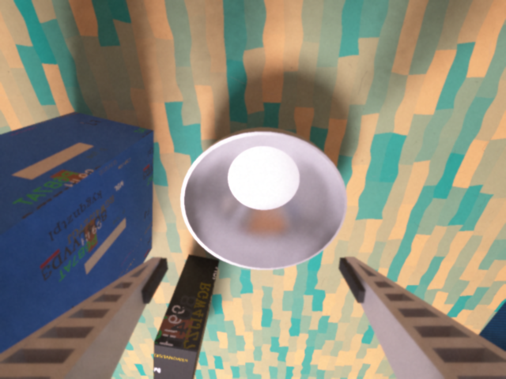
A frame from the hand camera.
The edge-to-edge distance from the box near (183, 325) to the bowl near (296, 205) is 4.4 cm.
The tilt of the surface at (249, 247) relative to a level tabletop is 72°.
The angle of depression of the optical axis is 60°.
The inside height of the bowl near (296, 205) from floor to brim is 3.8 cm.
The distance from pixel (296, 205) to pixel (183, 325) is 11.0 cm.
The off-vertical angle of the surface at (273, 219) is 45°.
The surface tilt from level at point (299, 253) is 83°.
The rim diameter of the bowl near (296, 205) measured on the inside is 8.8 cm.
